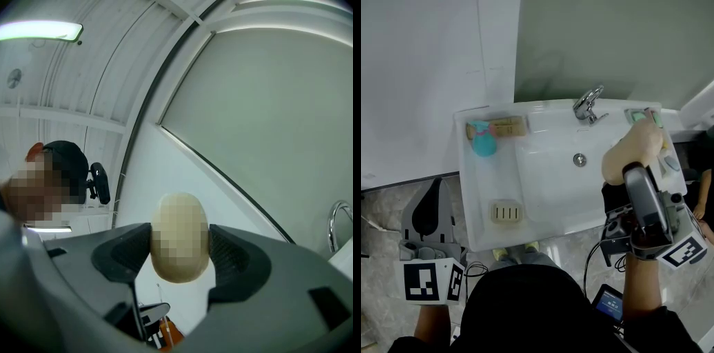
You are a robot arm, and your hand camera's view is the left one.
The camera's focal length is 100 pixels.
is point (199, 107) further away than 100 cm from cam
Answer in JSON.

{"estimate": false}

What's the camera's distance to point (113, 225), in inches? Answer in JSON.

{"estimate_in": 92.3}

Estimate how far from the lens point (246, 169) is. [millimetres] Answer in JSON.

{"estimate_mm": 519}

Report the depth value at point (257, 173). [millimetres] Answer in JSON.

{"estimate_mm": 469}

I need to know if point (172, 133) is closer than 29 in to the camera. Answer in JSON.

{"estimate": false}

